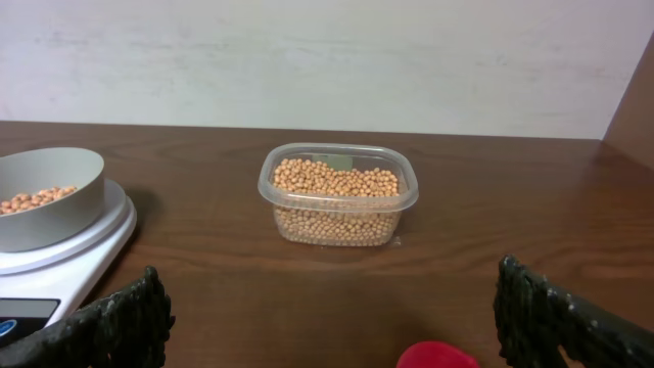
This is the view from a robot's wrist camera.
Between the surface at (203, 345) and the surface at (552, 59), what's the distance in millimetres? A rough figure will do.
664
So how far is the surface at (231, 303) from the surface at (120, 338) in millimetres? A rough figure will do.
224
Quick one: depth of the surface at (552, 59) in millimetres? A rough figure will do.
561
At what distance from the camera does the surface at (168, 202) appear in millimetres? A rough figure will do.
408
Estimate how far from the lens the surface at (203, 345) is. [millimetres] A rough figure will do.
254
